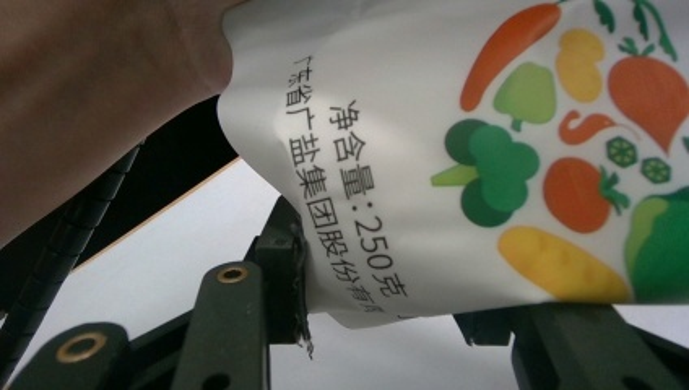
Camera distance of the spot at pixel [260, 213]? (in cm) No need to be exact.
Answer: Somewhere near 34 cm.
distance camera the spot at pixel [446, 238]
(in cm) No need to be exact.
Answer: Its depth is about 6 cm.
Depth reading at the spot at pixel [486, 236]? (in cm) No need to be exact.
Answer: About 6 cm.
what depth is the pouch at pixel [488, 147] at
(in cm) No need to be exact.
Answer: Approximately 6 cm.
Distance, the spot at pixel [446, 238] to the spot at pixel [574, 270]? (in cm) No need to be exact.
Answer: About 2 cm apart.
